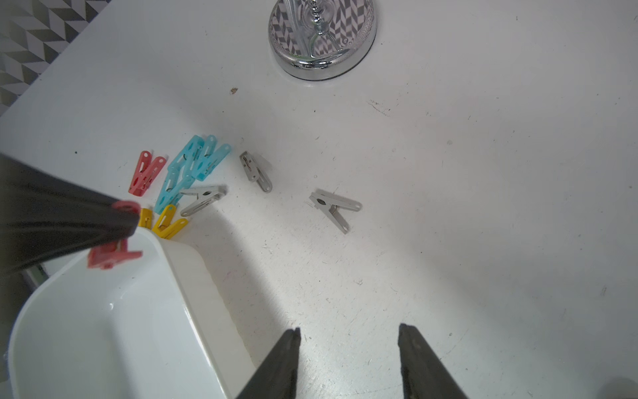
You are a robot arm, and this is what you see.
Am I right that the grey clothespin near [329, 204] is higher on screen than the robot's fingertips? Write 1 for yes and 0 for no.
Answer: 1.
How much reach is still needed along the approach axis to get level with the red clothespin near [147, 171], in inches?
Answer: Approximately 8.5 inches.
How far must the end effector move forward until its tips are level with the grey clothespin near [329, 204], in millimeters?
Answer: Approximately 166 millimeters.
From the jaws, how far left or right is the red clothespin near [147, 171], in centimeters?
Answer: 24.5 centimeters left.
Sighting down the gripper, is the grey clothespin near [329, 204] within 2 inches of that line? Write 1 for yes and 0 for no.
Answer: 1
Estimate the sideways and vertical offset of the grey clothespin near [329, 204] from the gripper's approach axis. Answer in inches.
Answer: 0.2 inches left; 1.0 inches down.
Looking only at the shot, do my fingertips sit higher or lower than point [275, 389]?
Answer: Higher.
